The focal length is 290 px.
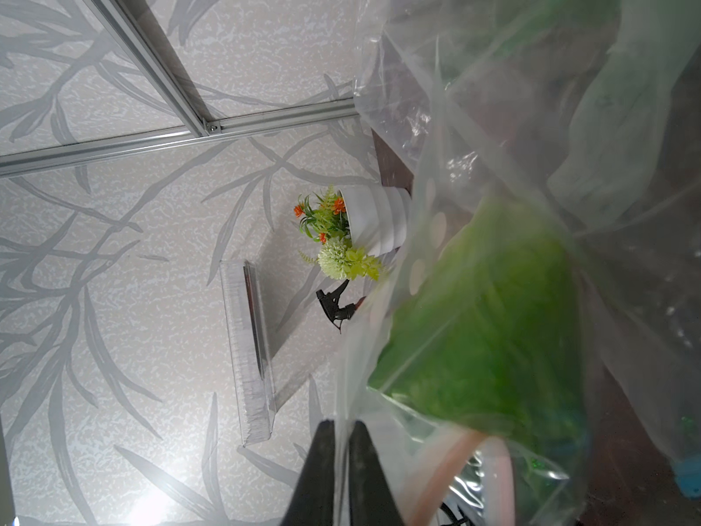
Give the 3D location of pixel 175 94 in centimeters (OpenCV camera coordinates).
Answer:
(-32.3, -28.7, 52.9)

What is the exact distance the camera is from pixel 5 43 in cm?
40.6

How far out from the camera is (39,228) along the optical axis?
25.88 inches

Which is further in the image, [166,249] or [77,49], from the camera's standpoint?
[166,249]

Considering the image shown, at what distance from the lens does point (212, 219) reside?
70.2cm

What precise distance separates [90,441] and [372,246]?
2.516 ft

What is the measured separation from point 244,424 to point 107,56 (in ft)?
2.117

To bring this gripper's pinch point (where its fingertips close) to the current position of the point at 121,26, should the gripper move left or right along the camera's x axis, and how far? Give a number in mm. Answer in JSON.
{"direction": "left", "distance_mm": 304}

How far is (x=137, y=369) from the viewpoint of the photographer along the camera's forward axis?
26.22 inches

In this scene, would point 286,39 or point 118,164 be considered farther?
point 118,164

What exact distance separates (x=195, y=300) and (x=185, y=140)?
0.353 meters

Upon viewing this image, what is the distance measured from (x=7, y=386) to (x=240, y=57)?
2.777ft

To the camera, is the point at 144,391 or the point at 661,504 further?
the point at 144,391

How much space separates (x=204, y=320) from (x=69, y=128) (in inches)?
18.43

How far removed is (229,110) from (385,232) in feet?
1.524

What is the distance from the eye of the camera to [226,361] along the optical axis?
0.690m

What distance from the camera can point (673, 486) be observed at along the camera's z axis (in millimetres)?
179

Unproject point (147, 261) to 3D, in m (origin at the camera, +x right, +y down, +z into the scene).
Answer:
(-0.483, -0.003, 0.680)

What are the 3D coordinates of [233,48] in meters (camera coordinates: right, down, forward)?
(-0.205, -0.347, 0.507)

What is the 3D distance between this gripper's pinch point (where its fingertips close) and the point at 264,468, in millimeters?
745

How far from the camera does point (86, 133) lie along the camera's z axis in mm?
623

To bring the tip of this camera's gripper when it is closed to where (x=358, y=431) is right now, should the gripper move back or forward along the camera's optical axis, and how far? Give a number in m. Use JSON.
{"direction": "back", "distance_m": 0.022}

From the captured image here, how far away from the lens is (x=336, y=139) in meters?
0.742

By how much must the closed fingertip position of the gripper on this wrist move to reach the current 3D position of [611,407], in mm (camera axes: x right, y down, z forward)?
(182, 41, 114)

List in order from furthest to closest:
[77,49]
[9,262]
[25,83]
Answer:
[9,262] → [25,83] → [77,49]

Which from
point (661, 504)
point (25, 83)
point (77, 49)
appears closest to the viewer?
point (661, 504)

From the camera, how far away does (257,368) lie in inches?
23.34
